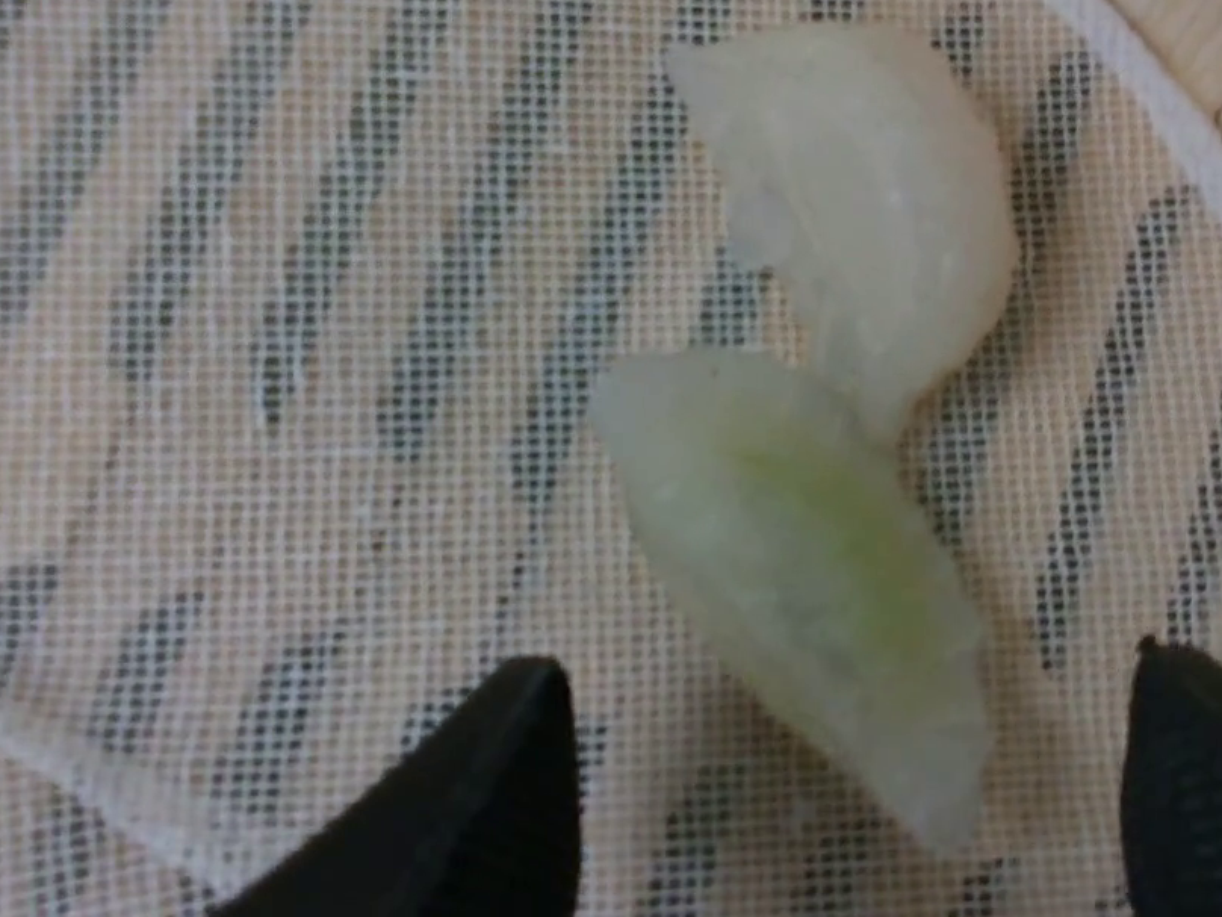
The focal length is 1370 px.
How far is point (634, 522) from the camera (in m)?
0.135
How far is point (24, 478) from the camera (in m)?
0.132
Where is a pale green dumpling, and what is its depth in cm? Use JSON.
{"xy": [794, 556], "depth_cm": 13.5}
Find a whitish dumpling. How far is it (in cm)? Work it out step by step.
Position in the image: (858, 192)
Opposite edges: (804, 23), (931, 390)
Span in the image = √((931 - 804)² + (390 - 23)²) = 388 px
True span ≈ 4.1 cm
Depth = focal length × true span / span in the image = 1370 × 4.1 / 388 = 14.5 cm
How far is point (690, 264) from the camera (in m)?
0.142
